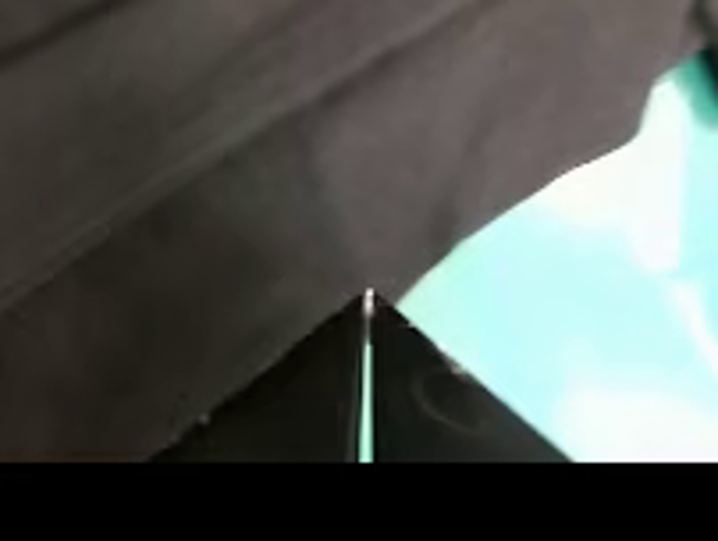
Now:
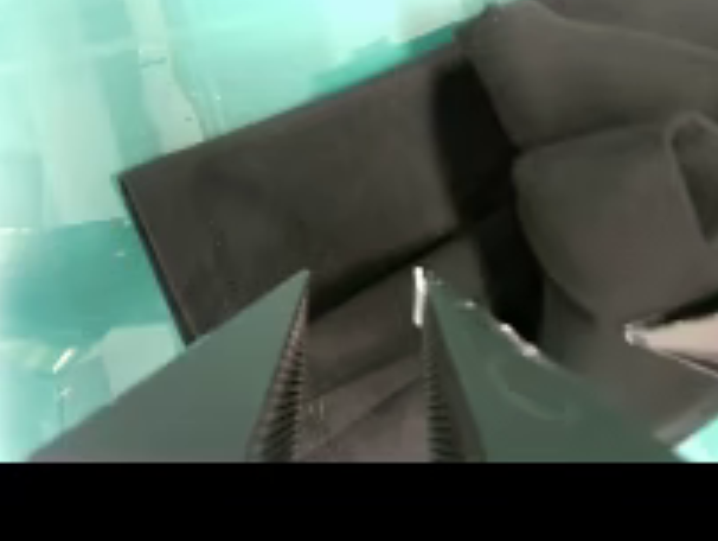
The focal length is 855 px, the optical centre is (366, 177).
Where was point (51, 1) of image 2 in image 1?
out of view
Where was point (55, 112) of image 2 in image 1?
out of view
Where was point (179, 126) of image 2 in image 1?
out of view
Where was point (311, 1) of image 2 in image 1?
out of view
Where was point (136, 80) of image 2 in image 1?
out of view
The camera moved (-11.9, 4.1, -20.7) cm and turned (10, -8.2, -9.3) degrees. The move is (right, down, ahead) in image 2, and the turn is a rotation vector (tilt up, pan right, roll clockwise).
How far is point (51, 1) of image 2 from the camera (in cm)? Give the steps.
Match in image 1: out of view, so can't triangulate
Depth by eye ≈ 31.6 cm
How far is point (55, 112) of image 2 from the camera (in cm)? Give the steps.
Match in image 1: out of view, so can't triangulate
Depth by eye ≈ 31.3 cm
